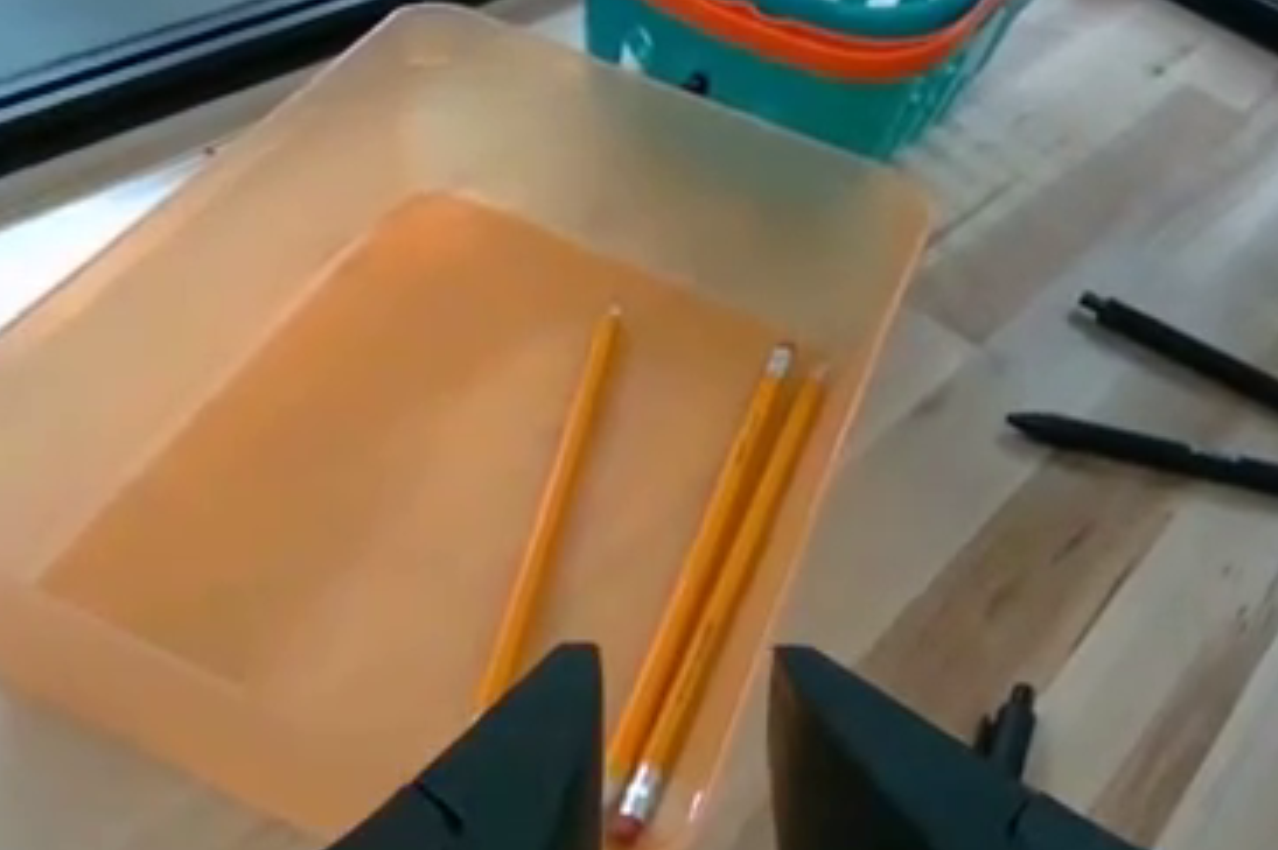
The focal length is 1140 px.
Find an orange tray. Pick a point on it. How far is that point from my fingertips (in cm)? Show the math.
Where the fingertips would meet: at (704, 704), depth ≈ 11.0 cm
Orange tray: at (103, 428), depth ≈ 29.8 cm
Ahead = object depth - fingertip depth = 29.8 - 11.0 = 18.8 cm
Right of the fingertips ≈ -14.1 cm
Down from the fingertips ≈ -4.0 cm
Straight-line distance = √(ahead² + right² + down²) = √(18.8² + (-14.1)² + (-4.0)²) = 23.8 cm
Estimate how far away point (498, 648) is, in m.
0.298
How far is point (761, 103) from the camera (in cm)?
40.5
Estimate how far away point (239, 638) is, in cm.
29.2
